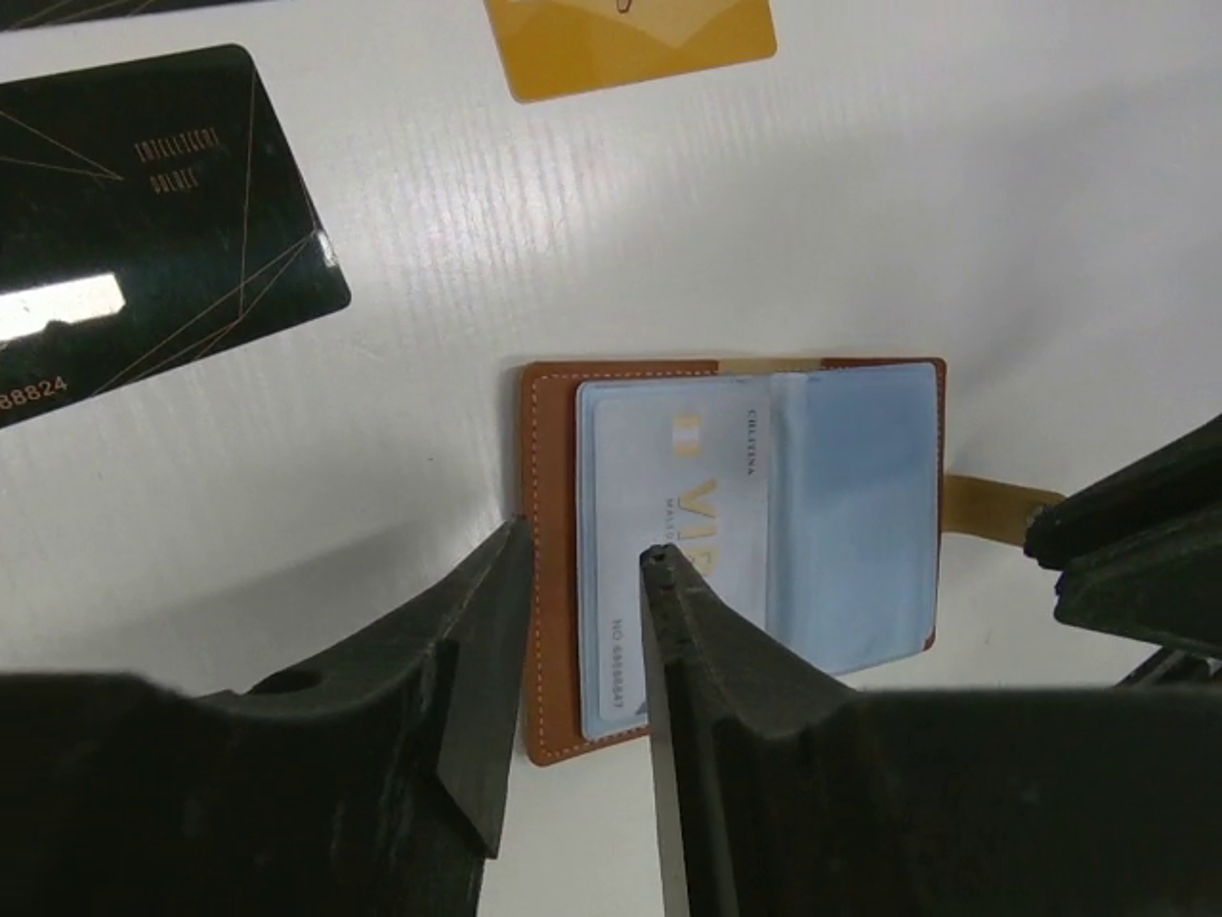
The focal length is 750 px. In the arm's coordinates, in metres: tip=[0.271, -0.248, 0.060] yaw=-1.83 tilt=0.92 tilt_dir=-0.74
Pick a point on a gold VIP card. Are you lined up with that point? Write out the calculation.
Gold VIP card: at (562, 46)
Spot straight below the gripper: (504, 531)
Gap right in the image ≈ 0.016 m
Gap up in the image ≈ 0.117 m
Image right, in the arm's axes = (cos(yaw), sin(yaw)) = (cos(-1.83), sin(-1.83)) = (-0.256, -0.967)
Image up, in the arm's axes = (-sin(yaw), cos(yaw)) = (0.967, -0.256)
Move = gap right × image right + gap up × image up = 0.016 × (-0.256, -0.967) + 0.117 × (0.967, -0.256) = (0.109, -0.045) m
Target = tip + move = (0.271, -0.248) + (0.109, -0.045) = (0.380, -0.293) m
Length of the move = √(0.109² + (-0.045)²) = 0.118 m
Lined up (within 0.02 m)? 0.118 ≥ 0.02, so no
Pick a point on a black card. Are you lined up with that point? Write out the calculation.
Black card: at (163, 239)
Spot straight below the gripper: (504, 531)
Gap right in the image ≈ -0.070 m
Gap up in the image ≈ 0.063 m
Image right, in the arm's axes = (cos(yaw), sin(yaw)) = (cos(-1.83), sin(-1.83)) = (-0.256, -0.967)
Image up, in the arm's axes = (-sin(yaw), cos(yaw)) = (0.967, -0.256)
Move = gap right × image right + gap up × image up = -0.070 × (-0.256, -0.967) + 0.063 × (0.967, -0.256) = (0.079, 0.052) m
Target = tip + move = (0.271, -0.248) + (0.079, 0.052) = (0.350, -0.196) m
Length of the move = √(0.079² + 0.052²) = 0.095 m
Lined up (within 0.02 m)? 0.095 ≥ 0.02, so no
